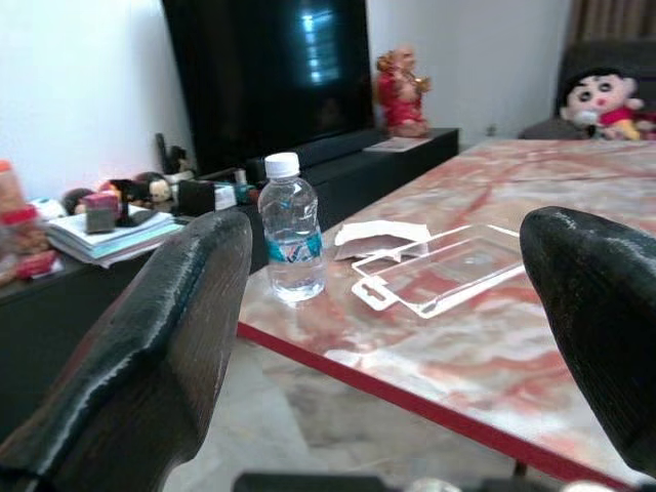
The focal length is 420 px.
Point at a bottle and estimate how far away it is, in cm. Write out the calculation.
Location: (288, 200)
Opposite edges: (282, 153), (298, 300)
Size in pixels = √((298 − 282)² + (300 − 153)²) = 148 px
Physical size ≈ 13.4 cm
Depth = focal length × physical size ÷ size in pixels = 420 × 13.4 ÷ 148 = 38.0 cm
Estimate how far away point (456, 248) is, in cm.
44.7
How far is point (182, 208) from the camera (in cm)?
117.8
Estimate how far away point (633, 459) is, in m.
0.067
